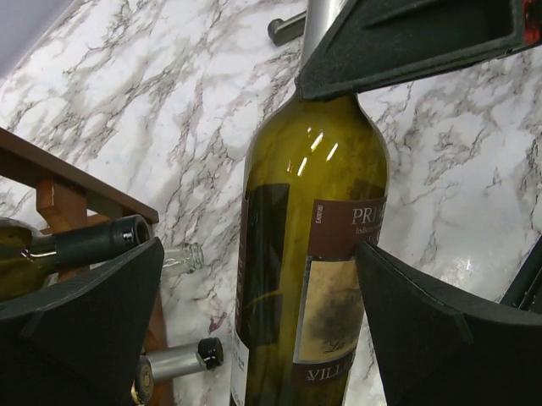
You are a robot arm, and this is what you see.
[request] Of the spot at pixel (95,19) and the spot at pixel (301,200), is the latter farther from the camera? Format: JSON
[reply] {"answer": false}
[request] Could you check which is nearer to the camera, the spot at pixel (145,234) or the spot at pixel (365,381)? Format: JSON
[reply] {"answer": "spot at pixel (145,234)"}
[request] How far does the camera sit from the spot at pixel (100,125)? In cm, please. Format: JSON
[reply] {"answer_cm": 44.9}
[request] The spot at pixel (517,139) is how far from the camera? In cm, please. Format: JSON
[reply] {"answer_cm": 34.8}
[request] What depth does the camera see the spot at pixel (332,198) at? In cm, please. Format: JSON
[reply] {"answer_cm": 14.6}
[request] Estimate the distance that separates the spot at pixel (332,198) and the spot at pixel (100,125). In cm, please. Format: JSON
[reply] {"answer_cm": 41.5}
